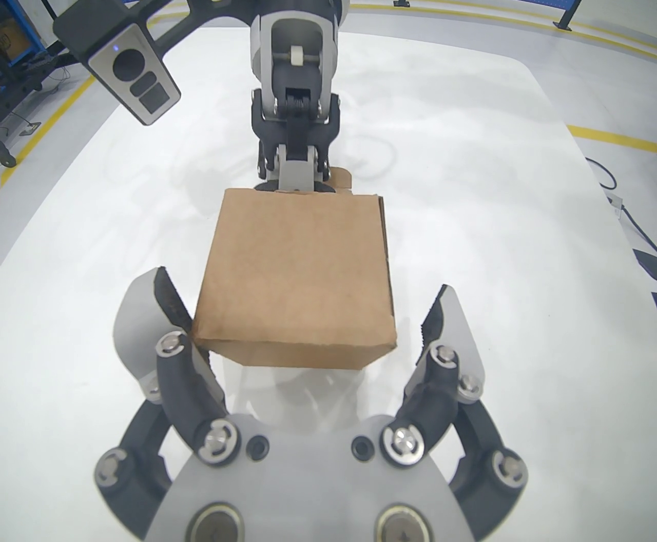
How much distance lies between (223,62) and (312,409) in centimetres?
46.2

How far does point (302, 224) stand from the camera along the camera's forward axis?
11.7 cm

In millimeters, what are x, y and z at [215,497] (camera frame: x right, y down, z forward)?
(-21, 47, 49)

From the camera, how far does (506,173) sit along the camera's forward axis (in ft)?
0.831

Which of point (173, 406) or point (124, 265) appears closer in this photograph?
point (173, 406)

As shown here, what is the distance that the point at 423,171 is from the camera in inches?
9.88

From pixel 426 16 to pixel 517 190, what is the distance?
276.7 cm

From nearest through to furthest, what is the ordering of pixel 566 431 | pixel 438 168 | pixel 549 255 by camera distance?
1. pixel 566 431
2. pixel 549 255
3. pixel 438 168

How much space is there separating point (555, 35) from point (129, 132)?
10.974 ft

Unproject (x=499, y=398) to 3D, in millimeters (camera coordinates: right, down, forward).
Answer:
(123, 82, 156)

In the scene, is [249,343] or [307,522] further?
[249,343]

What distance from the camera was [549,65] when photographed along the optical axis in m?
1.511

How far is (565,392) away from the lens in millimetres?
156

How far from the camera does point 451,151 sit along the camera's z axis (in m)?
0.266

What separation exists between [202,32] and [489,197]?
53.4 centimetres

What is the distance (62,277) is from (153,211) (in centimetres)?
9.1

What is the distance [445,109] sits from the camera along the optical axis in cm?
30.3

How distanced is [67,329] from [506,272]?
350mm

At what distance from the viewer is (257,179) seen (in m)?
0.240

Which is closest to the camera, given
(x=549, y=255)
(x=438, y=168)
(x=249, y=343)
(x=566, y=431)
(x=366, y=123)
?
(x=249, y=343)

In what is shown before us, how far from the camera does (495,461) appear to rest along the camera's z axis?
6.1 cm

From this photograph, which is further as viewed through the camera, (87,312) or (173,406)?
(87,312)

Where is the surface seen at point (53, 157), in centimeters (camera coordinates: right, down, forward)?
(-141.5, -64.0, 121.2)
